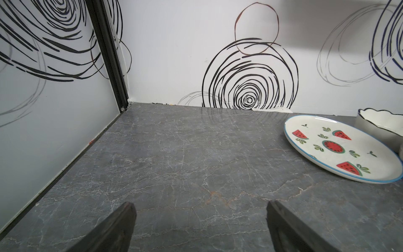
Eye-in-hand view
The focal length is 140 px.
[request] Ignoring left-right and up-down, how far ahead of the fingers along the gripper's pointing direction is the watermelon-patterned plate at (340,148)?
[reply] About 19.8 centimeters along the axis.
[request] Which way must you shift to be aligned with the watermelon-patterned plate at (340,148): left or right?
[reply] Confirmed: right.
